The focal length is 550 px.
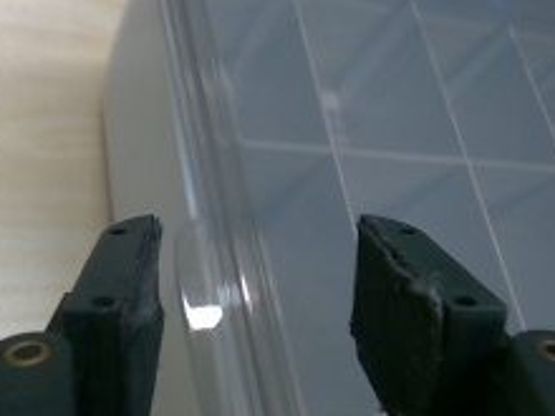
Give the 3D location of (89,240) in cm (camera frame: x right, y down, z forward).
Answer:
(-6.5, 1.1, 18.4)

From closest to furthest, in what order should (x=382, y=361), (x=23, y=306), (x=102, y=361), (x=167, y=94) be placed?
1. (x=102, y=361)
2. (x=382, y=361)
3. (x=167, y=94)
4. (x=23, y=306)

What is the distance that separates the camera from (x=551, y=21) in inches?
10.57

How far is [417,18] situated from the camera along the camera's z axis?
233mm

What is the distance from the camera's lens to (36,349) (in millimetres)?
65

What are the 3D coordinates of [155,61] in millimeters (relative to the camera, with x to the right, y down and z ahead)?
(-34, -41, 150)

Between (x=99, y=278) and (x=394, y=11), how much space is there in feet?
0.62

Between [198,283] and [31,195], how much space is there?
10.9cm

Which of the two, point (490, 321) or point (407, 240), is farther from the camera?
point (407, 240)

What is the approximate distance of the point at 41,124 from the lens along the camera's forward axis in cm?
19.0

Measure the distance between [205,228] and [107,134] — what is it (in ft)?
0.33

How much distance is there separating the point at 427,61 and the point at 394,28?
20 mm

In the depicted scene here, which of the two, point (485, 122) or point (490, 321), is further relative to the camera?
point (485, 122)

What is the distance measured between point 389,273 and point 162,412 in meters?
0.08

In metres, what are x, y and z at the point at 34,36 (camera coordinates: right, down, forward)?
(-0.094, -0.066, 0.202)

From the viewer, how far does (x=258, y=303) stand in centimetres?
10.9

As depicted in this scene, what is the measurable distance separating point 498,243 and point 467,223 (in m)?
0.01

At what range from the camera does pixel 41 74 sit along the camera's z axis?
0.20 meters

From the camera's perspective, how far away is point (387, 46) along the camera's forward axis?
0.748 ft

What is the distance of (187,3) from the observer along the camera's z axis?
0.13 meters

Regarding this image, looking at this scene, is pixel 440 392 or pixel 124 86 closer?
pixel 440 392

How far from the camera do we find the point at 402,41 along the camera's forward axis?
0.757ft

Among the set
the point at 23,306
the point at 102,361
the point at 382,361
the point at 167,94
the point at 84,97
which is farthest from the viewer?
the point at 84,97
